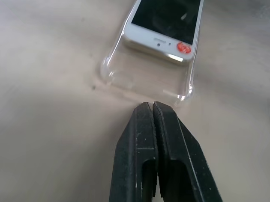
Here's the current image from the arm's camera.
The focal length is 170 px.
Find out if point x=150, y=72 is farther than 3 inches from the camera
Yes
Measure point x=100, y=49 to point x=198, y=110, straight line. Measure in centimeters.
Around 8 centimeters, point to point.
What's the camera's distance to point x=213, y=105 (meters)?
It's about 0.11 meters away.
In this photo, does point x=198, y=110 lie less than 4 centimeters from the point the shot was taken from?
No
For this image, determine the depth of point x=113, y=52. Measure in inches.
Somewhere near 5 inches.
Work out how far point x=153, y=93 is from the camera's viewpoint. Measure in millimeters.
Point x=153, y=93 sits about 109 millimeters away.
